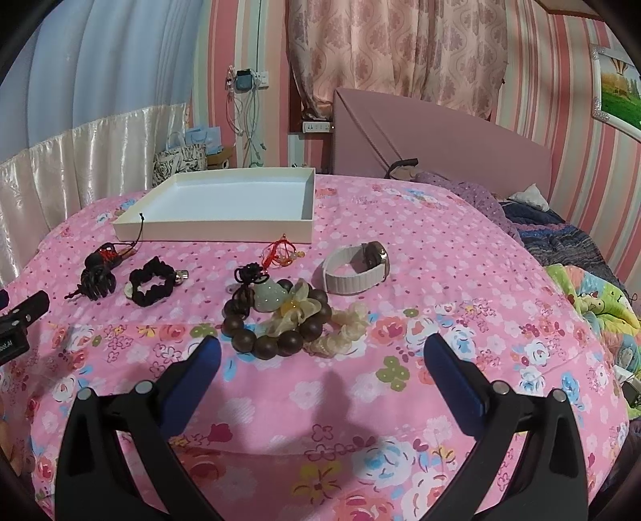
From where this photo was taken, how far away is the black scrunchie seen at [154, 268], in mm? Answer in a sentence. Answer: From the viewpoint of this photo, the black scrunchie seen at [154, 268] is 246 mm away.
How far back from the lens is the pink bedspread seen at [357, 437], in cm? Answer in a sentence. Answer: Measured from the camera, the pink bedspread seen at [357, 437] is 13.4 cm away.
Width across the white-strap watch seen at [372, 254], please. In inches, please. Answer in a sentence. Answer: The physical width of the white-strap watch seen at [372, 254] comes out to 2.8 in.
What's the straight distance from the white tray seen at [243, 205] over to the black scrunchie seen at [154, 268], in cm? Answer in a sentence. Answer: The distance from the white tray seen at [243, 205] to the black scrunchie seen at [154, 268] is 20.5 cm.
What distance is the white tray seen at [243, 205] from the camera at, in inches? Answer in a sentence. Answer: In camera coordinates, the white tray seen at [243, 205] has a depth of 16.1 in.
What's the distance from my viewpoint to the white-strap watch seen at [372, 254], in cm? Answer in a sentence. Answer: The distance between the lens and the white-strap watch seen at [372, 254] is 26.5 cm.
